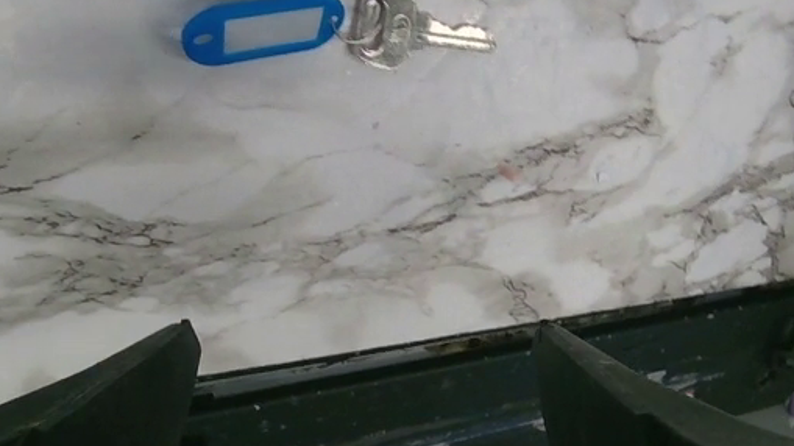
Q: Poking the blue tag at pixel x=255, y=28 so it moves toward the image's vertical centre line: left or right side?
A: Left.
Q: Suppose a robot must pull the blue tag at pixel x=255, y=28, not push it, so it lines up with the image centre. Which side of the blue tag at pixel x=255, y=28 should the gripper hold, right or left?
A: Right.
